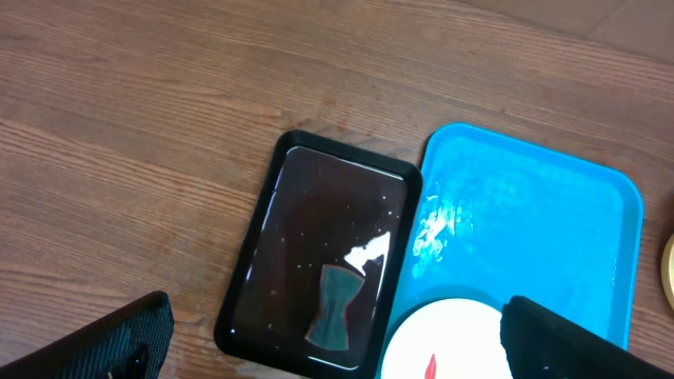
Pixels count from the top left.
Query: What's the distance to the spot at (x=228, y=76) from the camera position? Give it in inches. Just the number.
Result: 18.6
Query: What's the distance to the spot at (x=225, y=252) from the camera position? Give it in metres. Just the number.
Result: 0.426
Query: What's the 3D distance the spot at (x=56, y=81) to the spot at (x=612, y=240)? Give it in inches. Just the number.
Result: 30.8
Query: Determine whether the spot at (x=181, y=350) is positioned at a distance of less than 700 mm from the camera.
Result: yes
